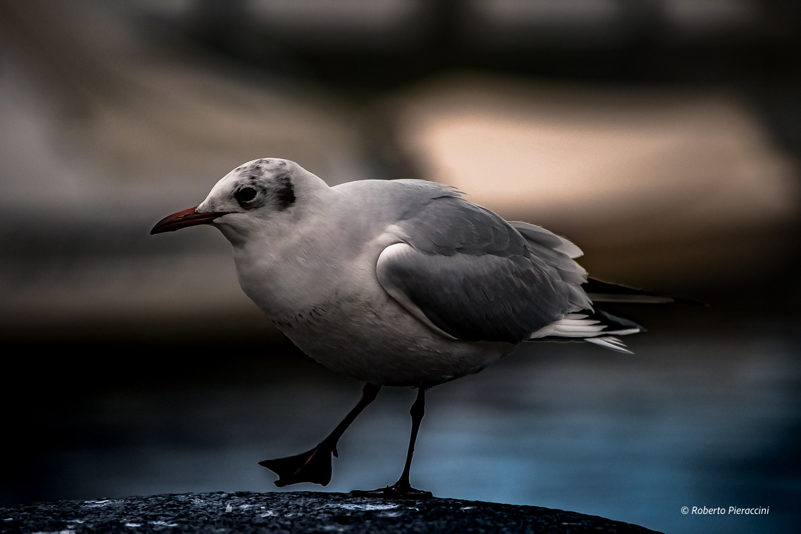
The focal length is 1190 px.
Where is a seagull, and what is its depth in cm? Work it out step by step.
Position in the image: (399, 286)
Edges: (155, 229), (639, 330)
Size in the image = √((639 − 155)² + (330 − 229)²) = 494 px
Real size ≈ 31.5 cm
Depth = focal length × real size / size in the image = 1190 × 31.5 / 494 = 75.9 cm
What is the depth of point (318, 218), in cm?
73.7
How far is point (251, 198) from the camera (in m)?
0.726
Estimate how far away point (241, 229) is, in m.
0.729
